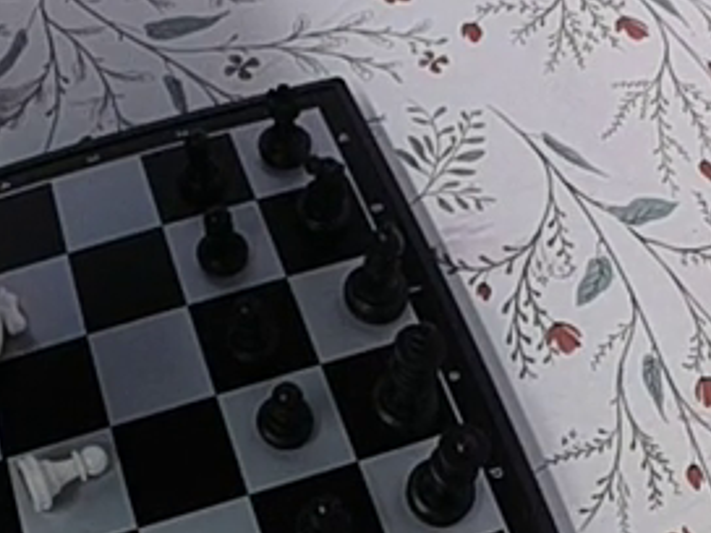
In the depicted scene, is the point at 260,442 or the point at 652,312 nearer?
the point at 260,442

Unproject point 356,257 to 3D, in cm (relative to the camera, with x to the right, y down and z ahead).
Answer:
(0.0, -0.3, 27.8)

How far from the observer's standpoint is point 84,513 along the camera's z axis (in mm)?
227

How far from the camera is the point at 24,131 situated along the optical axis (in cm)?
32.1

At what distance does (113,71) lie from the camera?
0.340 metres

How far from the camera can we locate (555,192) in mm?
320

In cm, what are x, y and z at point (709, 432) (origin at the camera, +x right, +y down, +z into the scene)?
(11.6, 5.1, 27.2)

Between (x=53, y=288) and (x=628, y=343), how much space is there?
186mm

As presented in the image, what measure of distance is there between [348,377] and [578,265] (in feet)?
0.322

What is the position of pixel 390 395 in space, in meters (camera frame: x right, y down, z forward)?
(0.010, 0.035, 0.244)

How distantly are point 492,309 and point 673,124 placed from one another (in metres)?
0.123

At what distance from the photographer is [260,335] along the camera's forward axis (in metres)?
0.250

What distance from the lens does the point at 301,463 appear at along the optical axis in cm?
24.0

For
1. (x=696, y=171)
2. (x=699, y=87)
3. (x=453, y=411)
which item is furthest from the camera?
(x=699, y=87)

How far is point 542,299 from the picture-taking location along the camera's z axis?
29.4 cm

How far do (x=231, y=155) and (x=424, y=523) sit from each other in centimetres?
13.9

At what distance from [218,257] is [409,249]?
0.060 m

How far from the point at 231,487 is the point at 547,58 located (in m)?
0.222

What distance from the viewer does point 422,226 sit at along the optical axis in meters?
0.307

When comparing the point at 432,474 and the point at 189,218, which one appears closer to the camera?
the point at 432,474

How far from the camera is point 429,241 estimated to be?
0.303 meters

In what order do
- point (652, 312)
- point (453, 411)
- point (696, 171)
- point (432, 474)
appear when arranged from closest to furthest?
point (432, 474) < point (453, 411) < point (652, 312) < point (696, 171)
